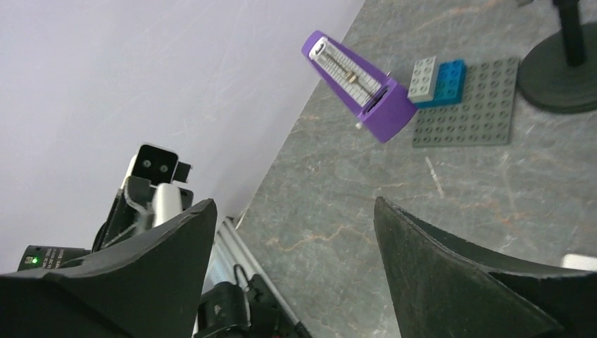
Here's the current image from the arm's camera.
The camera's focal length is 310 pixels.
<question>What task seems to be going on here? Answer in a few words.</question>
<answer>Robot handling tabletop objects</answer>
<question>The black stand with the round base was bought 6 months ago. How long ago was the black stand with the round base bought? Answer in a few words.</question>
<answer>6 months ago</answer>
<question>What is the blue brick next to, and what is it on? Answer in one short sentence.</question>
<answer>The blue brick is next to a white brick, on a grey studded plate.</answer>
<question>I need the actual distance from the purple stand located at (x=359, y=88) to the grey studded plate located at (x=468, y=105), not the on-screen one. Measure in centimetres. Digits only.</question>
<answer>15.5</answer>
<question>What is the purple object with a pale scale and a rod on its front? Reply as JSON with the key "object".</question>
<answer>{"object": "metronome"}</answer>
